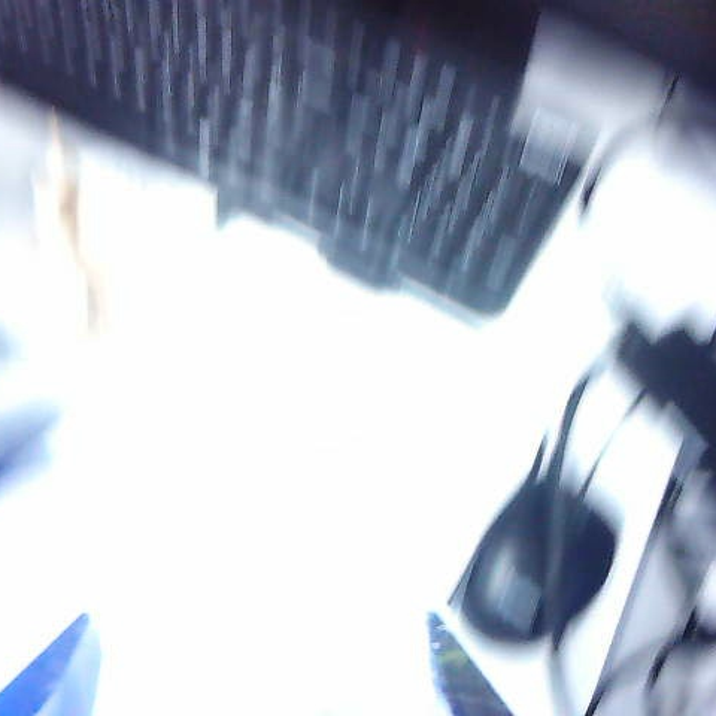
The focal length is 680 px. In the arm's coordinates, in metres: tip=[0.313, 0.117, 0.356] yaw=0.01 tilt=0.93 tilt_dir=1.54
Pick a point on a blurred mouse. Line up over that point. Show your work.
Blurred mouse: pixel (539, 567)
Going straight down, the gripper lands at: (277, 626)
Gap right in the image ≈ 0.125 m
Gap up in the image ≈ 0.030 m
Image right, in the arm's axes = (cos(yaw), sin(yaw)) = (cos(0.01), sin(0.01)) = (1.000, 0.010)
Image up, in the arm's axes = (-sin(yaw), cos(yaw)) = (-0.010, 1.000)
Move = gap right · image right + gap up · image up = 0.125 · (1.000, 0.010) + 0.030 · (-0.010, 1.000) = (0.125, 0.031) m
Target = tip + move = (0.313, 0.117) + (0.125, 0.031) = (0.438, 0.148) m
Length of the move = √(0.125² + 0.031²) = 0.129 m
Lined up before the move (within 0.02 m)? 0.129 ≥ 0.02, so no
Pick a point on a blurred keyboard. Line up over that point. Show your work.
Blurred keyboard: pixel (330, 149)
Going straight down, the gripper lands at: (277, 626)
Gap right in the image ≈ 0.020 m
Gap up in the image ≈ 0.276 m
Image right, in the arm's axes = (cos(yaw), sin(yaw)) = (cos(0.01), sin(0.01)) = (1.000, 0.010)
Image up, in the arm's axes = (-sin(yaw), cos(yaw)) = (-0.010, 1.000)
Move = gap right · image right + gap up · image up = 0.020 · (1.000, 0.010) + 0.276 · (-0.010, 1.000) = (0.017, 0.276) m
Target = tip + move = (0.313, 0.117) + (0.017, 0.276) = (0.330, 0.393) m
Length of the move = √(0.017² + 0.276²) = 0.277 m
Lined up before the move (within 0.02 m)? 0.277 ≥ 0.02, so no
